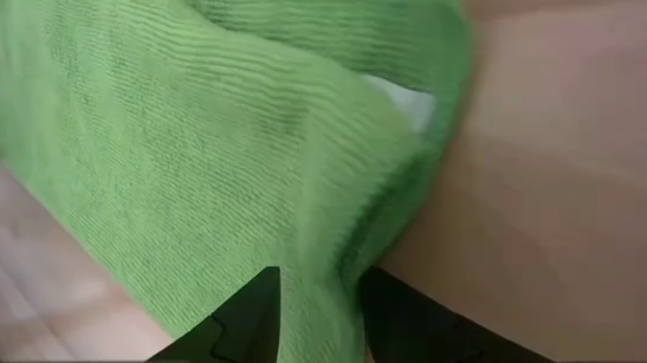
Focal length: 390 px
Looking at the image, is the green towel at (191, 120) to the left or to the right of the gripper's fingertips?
left
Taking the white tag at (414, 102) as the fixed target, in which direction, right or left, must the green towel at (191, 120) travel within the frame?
right
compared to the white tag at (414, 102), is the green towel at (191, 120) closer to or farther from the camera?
farther
